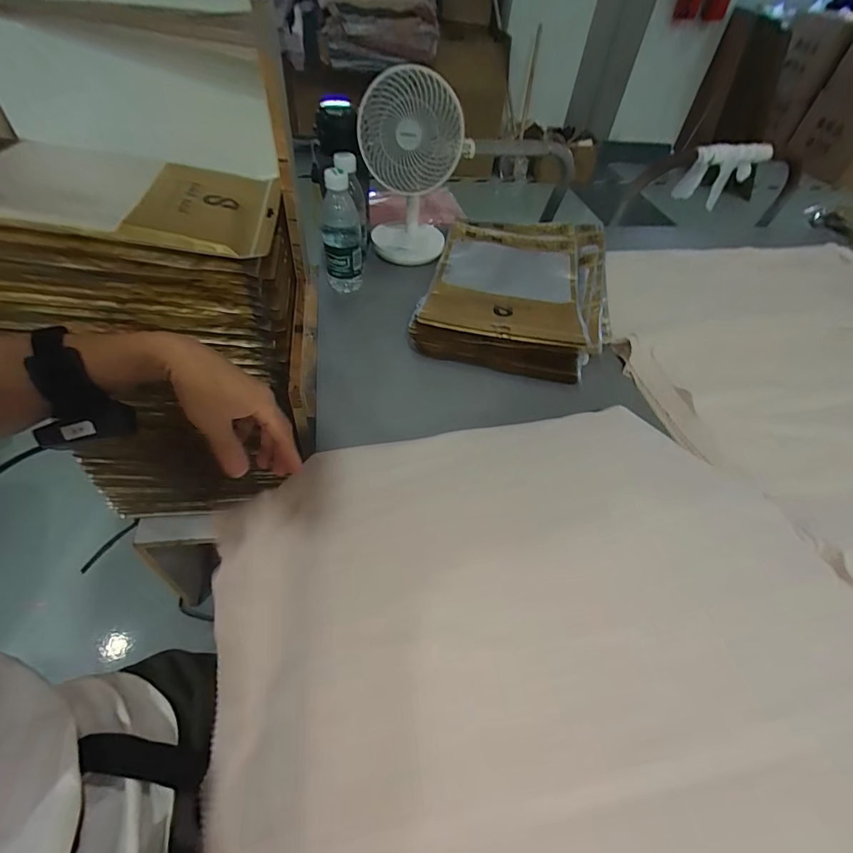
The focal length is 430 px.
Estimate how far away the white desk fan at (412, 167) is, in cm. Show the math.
Edge pixels: (411, 64), (411, 266)
True span ≈ 33.4 cm
Span in the image = 266 - 64 = 202 px
Distance from the camera = focal length * true span / span in the image = 430 * 33.4 / 202 = 71.1 cm
